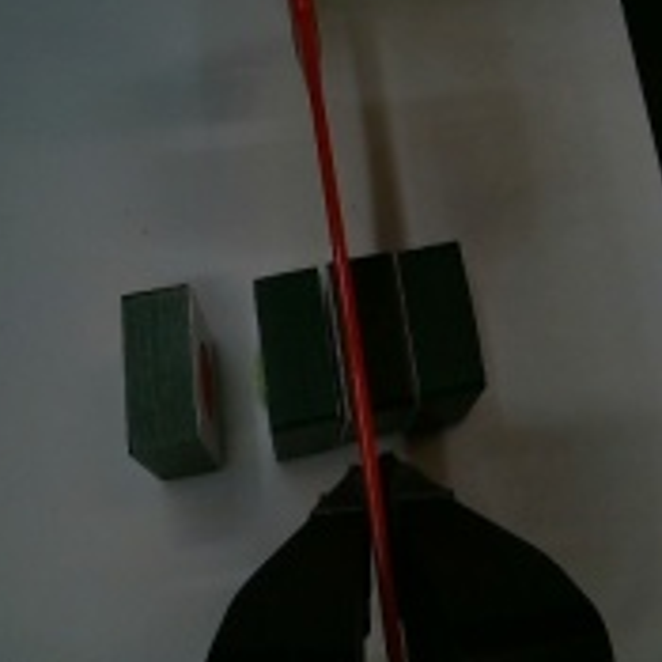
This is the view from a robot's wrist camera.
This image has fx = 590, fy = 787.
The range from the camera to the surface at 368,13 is 0.229 m.
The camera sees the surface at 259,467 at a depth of 0.182 m.
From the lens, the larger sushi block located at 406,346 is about 0.154 m away.
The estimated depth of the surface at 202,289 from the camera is 0.199 m.
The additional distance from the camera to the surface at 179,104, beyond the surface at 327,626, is 0.143 m.
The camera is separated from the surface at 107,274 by 0.201 m.
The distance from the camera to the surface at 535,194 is 0.207 m.
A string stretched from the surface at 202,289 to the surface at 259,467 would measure 0.050 m.
